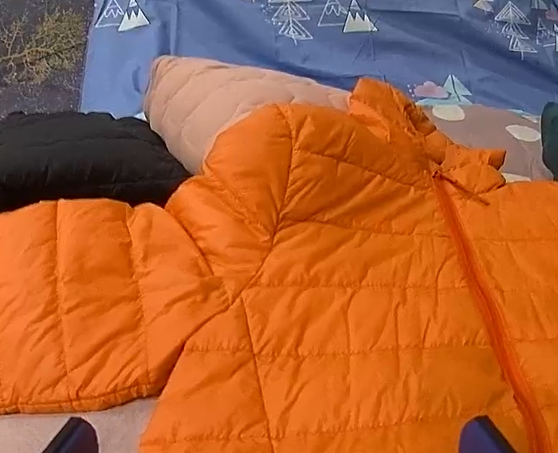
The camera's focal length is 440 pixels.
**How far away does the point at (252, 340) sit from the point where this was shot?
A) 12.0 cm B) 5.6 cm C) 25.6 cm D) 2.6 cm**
C)

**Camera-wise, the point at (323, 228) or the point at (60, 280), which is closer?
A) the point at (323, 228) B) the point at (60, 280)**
B)

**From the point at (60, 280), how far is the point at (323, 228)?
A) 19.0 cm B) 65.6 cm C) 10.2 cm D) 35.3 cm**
A)

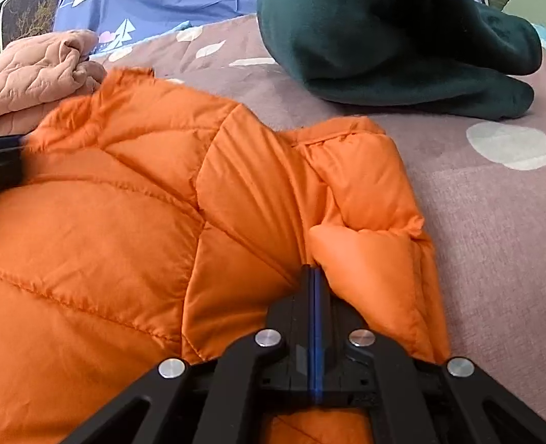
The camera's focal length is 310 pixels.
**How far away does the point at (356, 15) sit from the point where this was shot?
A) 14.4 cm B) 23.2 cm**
A)

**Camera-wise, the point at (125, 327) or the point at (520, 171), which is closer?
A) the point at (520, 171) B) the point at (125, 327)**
B)

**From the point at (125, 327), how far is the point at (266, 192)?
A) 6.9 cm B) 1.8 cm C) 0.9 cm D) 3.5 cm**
A)

